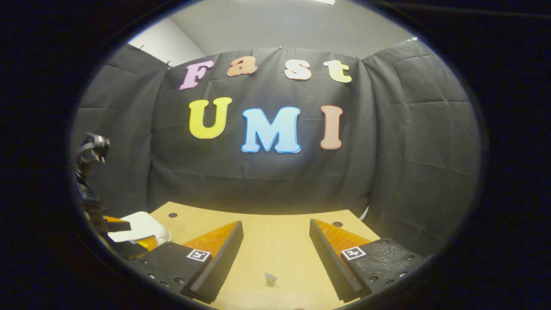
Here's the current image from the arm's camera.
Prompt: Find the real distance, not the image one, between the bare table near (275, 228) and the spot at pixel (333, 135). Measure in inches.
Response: ~26.4 inches.

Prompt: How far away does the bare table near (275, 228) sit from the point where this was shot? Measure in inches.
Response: ~20.8 inches.

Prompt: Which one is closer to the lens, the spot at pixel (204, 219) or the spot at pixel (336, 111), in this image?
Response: The spot at pixel (204, 219).

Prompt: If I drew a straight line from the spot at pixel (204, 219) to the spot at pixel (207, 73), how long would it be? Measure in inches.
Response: ~44.5 inches.

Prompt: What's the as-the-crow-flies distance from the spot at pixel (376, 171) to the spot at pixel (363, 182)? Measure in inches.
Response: ~5.2 inches.

